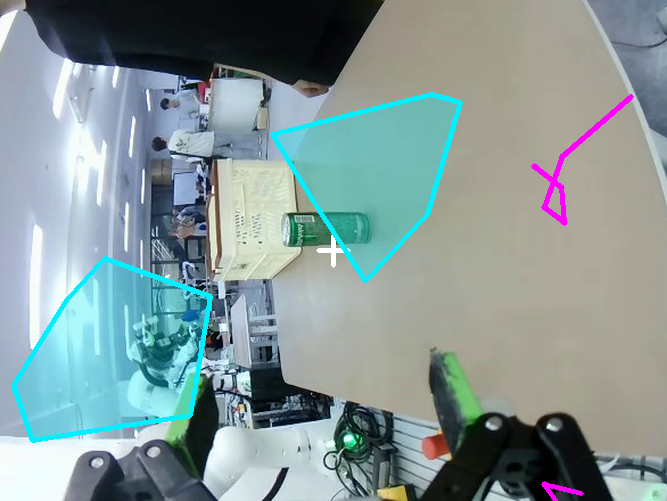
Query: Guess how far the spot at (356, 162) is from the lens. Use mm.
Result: 689
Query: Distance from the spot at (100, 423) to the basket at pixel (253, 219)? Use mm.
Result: 4650
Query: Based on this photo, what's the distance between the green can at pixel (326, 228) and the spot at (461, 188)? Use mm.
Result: 248
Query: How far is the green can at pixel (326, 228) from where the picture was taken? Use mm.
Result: 629
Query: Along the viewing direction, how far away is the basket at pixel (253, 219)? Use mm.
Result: 944
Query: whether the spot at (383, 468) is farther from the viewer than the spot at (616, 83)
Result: yes
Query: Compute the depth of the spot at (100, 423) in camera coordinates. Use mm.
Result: 4134
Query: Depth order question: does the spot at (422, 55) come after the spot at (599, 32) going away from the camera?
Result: yes
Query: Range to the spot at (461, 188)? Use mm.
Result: 436
